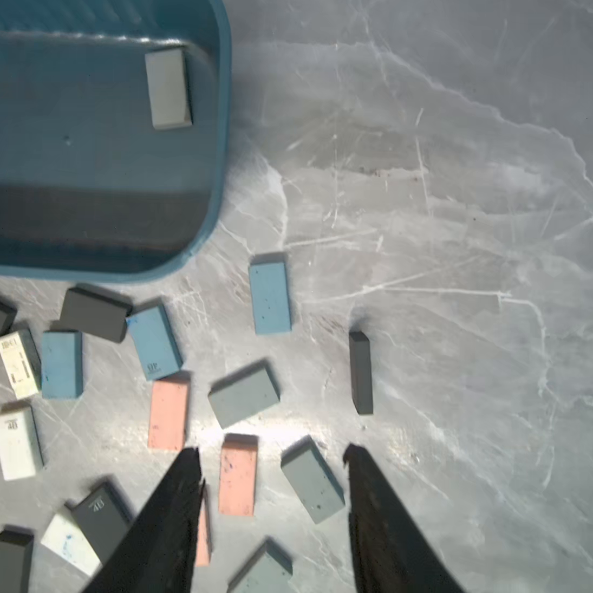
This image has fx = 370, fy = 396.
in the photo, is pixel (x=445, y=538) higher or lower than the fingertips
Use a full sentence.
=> In the photo, pixel (x=445, y=538) appears lower than the fingertips.
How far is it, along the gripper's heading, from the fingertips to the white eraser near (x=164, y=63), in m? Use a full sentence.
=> Only counting the approach direction, the white eraser near (x=164, y=63) is forward of the fingertip plane by 0.205 metres.
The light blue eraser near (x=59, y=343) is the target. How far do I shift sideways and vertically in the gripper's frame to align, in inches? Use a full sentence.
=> To center the light blue eraser near (x=59, y=343) on the tool axis, the gripper moves 5.9 inches to the left and 2.9 inches down.
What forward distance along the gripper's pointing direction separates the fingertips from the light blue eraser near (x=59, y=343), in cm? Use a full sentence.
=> For the fingertips to be even with the light blue eraser near (x=59, y=343), the arm must advance 13.9 centimetres.
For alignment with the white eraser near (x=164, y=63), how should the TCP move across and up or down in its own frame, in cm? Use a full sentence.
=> To center the white eraser near (x=164, y=63) on the tool axis, the gripper moves 7.4 centimetres to the left and 8.9 centimetres up.
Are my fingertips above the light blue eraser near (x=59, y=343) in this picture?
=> No.
